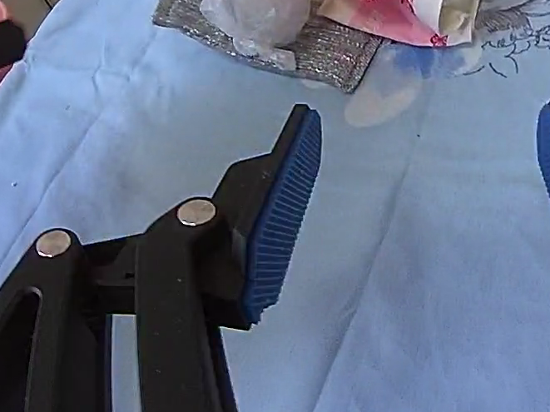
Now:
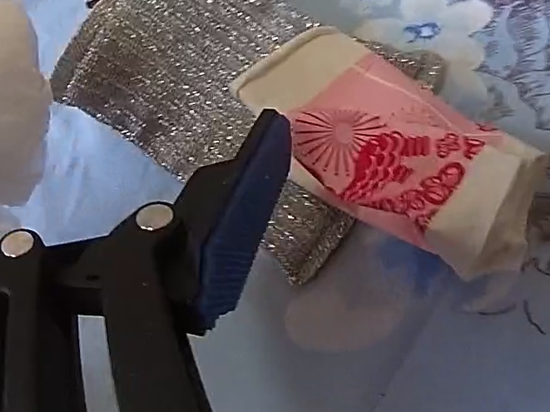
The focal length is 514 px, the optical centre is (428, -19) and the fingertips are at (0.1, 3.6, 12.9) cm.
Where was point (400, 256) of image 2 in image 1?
[408, 59]
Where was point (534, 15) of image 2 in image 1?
out of view
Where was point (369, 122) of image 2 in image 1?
out of view
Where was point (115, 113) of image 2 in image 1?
[203, 27]
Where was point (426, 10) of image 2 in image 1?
out of view
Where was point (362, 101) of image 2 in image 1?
out of view
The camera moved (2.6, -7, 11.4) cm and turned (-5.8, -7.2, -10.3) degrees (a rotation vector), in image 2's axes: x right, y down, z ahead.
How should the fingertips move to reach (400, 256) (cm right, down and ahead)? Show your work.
Same point in image 1: (408, 59)
Lens distortion: too large to triangulate
Depth ≈ 14.0 cm
Right of the camera ≈ -0.8 cm
Down from the camera ≈ 8.3 cm
Offset = (right, down, depth) − fingertips = (-0.8, 8.3, 14.0) − (0.1, 3.6, 12.9) = (-0.9, 4.7, 1.1) cm
If I closed now, would that point be between the fingertips? no
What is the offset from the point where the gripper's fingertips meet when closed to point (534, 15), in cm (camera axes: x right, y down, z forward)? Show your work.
Same point in image 1: out of view, so can't triangulate
Depth ≈ 19.4 cm
Right of the camera = (x − centre x) × depth / focal length = (534 − 428) × 19.4 / 514 = 4.0 cm
Down from the camera = (y − centre y) × depth / focal length = (15 − (-19)) × 19.4 / 514 = 1.3 cm
Offset = (right, down, depth) − fingertips = (4.0, 1.3, 19.4) − (0.1, 3.6, 12.9) = (3.9, -2.3, 6.5) cm
If I closed now, would that point be between the fingertips? no
